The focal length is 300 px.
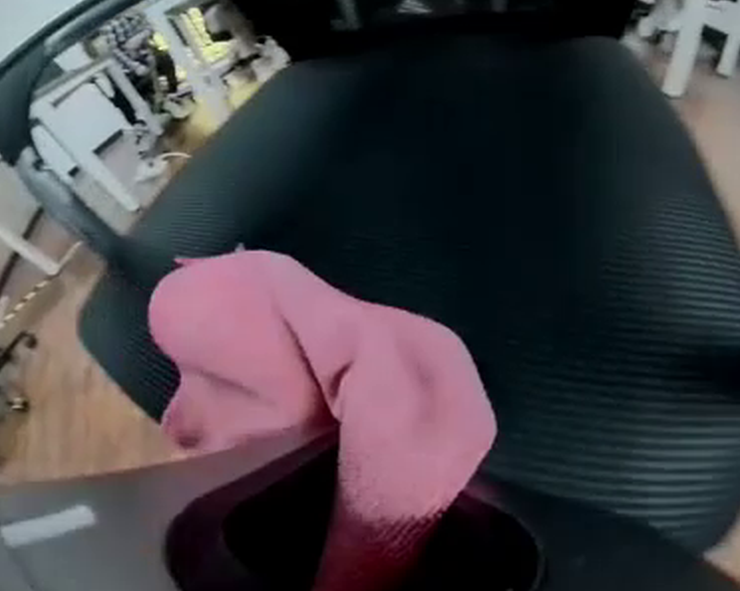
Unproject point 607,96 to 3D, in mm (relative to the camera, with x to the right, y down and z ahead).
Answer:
(184, -151, 170)

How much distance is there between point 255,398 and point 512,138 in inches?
8.37

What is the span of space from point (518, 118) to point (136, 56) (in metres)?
2.877

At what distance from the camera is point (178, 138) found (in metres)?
1.700

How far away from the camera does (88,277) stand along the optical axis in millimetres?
1124

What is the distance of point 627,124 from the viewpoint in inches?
6.04

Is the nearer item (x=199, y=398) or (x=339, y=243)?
(x=199, y=398)

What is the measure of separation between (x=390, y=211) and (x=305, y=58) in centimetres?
35.7

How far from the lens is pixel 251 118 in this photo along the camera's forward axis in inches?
11.89

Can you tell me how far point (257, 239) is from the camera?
20.2cm

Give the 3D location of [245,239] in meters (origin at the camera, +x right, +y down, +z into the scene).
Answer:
(-0.090, -0.040, 0.205)

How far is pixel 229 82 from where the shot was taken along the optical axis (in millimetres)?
2172

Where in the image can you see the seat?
(561, 241)

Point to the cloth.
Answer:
(325, 381)

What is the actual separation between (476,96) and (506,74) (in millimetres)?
45

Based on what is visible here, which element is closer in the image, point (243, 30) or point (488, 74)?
point (488, 74)

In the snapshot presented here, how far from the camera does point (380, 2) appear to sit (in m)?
0.277

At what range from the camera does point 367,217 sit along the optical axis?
0.181 meters

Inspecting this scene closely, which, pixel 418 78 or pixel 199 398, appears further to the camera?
pixel 418 78
